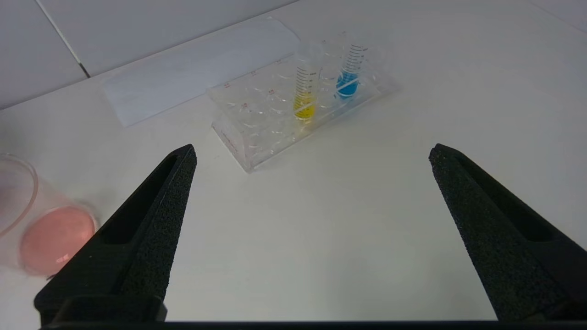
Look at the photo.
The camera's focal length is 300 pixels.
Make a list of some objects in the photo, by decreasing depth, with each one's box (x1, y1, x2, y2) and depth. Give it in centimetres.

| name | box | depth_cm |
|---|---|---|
| white paper strip | [102, 18, 299, 127] | 42.4 |
| clear plastic tube rack | [207, 32, 395, 172] | 41.0 |
| tube with blue liquid | [336, 38, 368, 99] | 36.0 |
| tube with yellow liquid | [293, 43, 324, 121] | 30.9 |
| clear plastic cup | [0, 154, 96, 275] | 29.8 |

